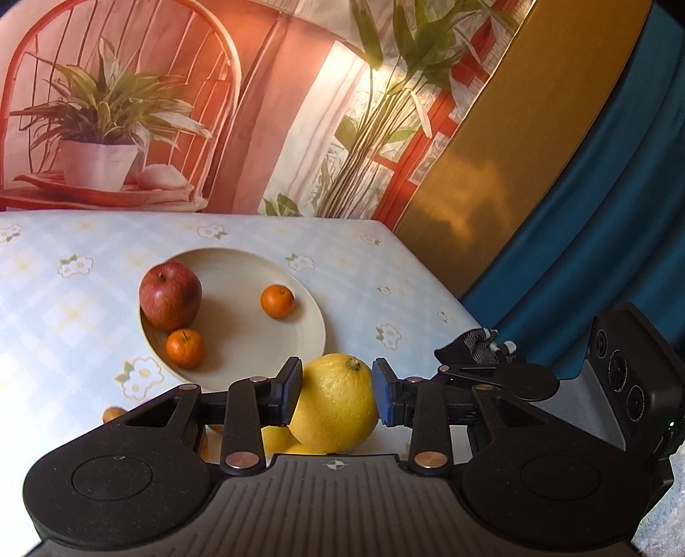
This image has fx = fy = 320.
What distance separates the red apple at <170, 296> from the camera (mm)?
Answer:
246 mm
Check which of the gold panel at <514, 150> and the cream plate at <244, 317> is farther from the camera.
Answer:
the gold panel
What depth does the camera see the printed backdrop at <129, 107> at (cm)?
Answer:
33.8 cm
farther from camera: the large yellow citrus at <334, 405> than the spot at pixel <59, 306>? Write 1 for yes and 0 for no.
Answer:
0
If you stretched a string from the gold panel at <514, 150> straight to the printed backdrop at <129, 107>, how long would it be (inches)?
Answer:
32.1 in
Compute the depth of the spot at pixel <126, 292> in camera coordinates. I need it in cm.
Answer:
28.7 cm
